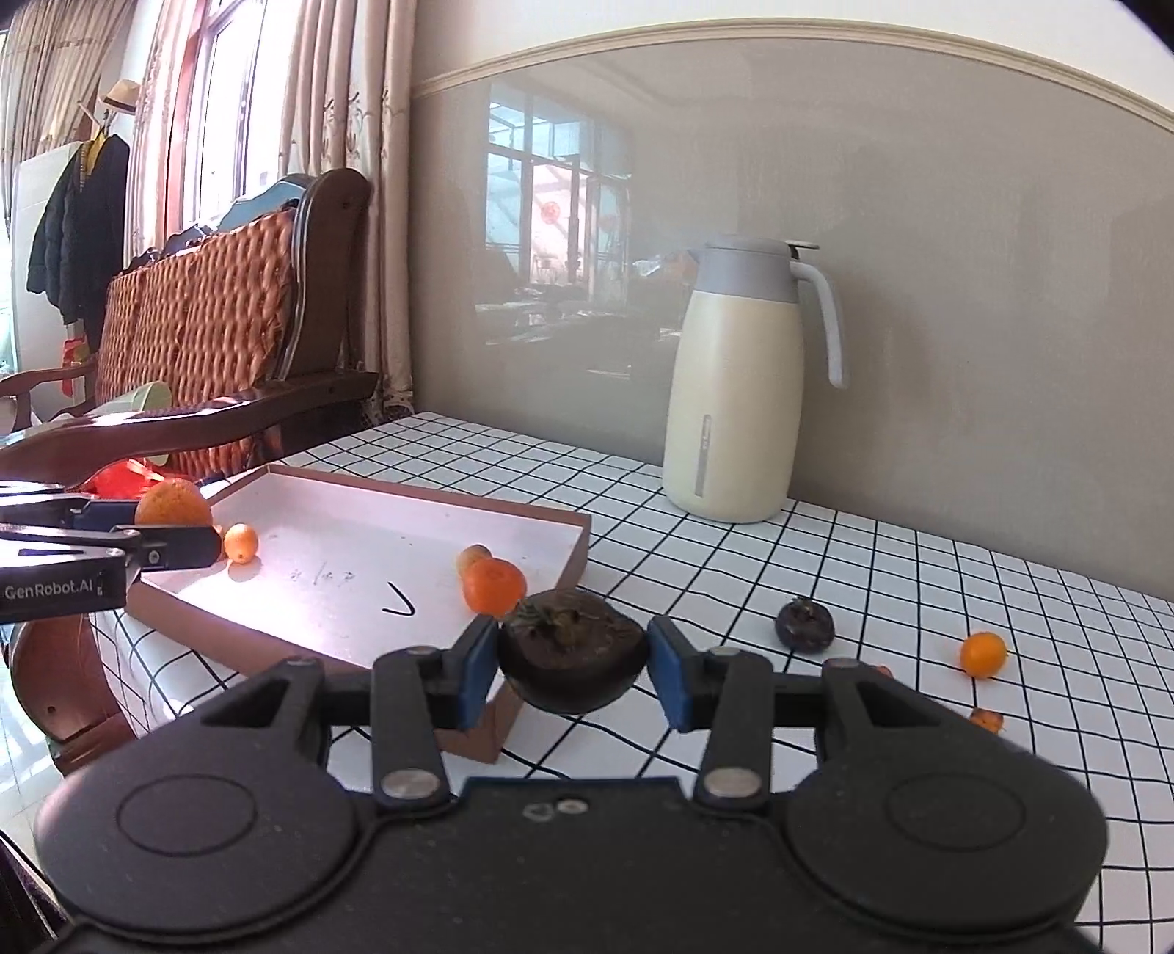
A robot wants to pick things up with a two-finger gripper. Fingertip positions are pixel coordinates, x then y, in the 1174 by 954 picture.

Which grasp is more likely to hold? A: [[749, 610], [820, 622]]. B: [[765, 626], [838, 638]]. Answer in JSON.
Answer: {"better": "B", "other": "slips"}

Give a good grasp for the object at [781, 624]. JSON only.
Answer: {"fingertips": [[743, 627], [858, 640]]}

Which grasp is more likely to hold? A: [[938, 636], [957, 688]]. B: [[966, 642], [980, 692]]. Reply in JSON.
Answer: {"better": "B", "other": "misses"}

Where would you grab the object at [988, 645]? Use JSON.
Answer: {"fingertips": [[941, 653], [1013, 673]]}

